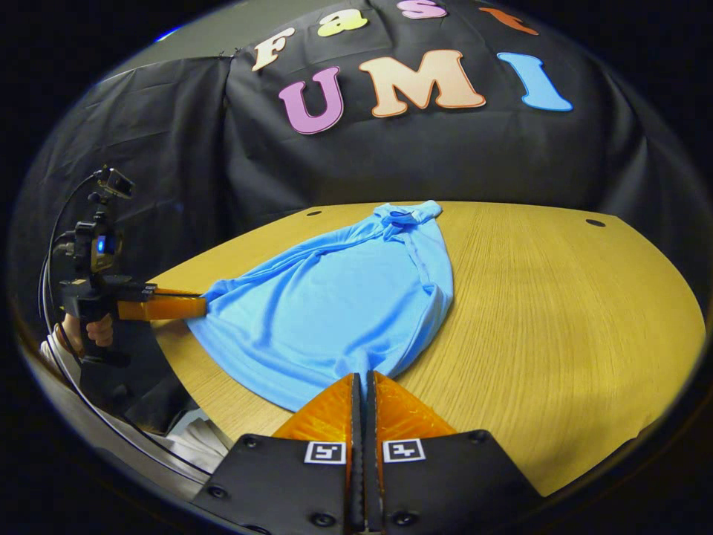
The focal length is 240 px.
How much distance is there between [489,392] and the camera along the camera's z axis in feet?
0.409

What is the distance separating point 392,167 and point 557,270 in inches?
24.51

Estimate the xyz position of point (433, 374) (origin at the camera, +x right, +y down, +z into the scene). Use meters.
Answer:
(0.056, 0.090, 0.153)

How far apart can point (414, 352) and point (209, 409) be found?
0.185 metres

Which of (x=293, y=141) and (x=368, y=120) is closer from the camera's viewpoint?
(x=368, y=120)

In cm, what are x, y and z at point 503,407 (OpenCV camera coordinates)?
(9.7, 10.5, 10.9)

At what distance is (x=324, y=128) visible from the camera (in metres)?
0.709

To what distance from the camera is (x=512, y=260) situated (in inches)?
10.95

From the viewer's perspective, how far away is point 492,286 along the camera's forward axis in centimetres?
23.6

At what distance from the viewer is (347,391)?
0.380 ft

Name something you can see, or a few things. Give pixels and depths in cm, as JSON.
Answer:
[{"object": "table", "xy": [555, 312], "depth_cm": 17.1}, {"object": "shirt", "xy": [333, 312], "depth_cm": 25.2}]

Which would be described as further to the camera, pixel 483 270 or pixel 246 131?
pixel 246 131

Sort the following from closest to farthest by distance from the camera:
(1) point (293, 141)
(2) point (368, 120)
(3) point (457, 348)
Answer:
1. (3) point (457, 348)
2. (2) point (368, 120)
3. (1) point (293, 141)

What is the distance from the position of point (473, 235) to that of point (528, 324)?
0.255 m

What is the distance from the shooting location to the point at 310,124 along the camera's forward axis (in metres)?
0.714

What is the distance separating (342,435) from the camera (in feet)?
0.244

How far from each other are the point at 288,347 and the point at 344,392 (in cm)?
11.0

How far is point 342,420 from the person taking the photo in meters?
0.086
